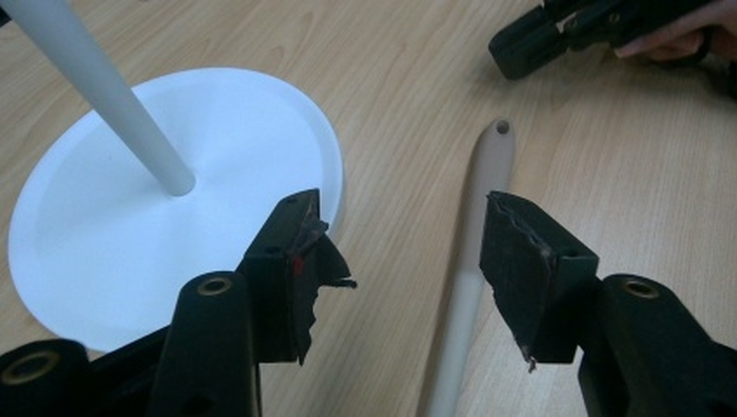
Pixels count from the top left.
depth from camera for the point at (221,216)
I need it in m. 0.233 meters
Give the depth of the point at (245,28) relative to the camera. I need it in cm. 33.3 centimeters
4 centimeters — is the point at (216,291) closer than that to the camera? no
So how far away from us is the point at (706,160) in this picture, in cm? 25.1 centimeters
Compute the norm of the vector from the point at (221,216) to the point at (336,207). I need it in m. 0.071 meters
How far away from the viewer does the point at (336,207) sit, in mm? 232 millimeters
